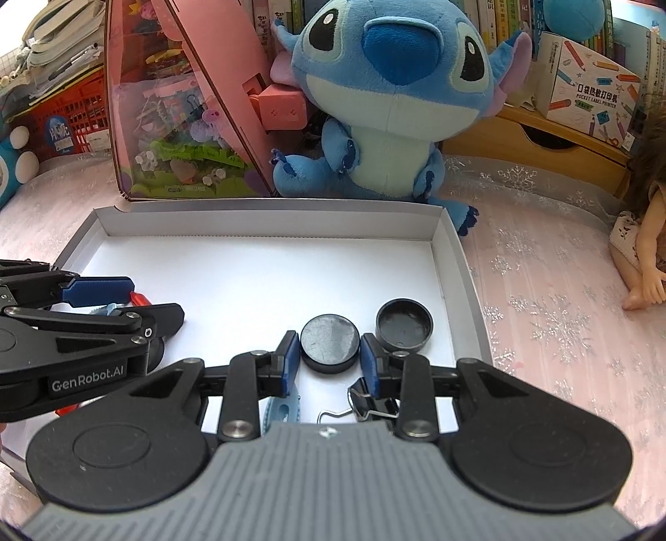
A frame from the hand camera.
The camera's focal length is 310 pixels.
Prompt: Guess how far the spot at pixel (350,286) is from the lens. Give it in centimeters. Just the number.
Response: 20.2

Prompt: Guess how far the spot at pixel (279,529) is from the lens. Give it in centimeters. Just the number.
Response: 3.2

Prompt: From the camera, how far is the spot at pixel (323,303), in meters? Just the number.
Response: 0.194

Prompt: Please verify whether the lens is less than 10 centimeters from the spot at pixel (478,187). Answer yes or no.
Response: no

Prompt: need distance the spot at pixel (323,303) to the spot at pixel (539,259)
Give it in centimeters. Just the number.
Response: 18.6

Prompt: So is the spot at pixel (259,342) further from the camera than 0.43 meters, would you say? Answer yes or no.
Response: no

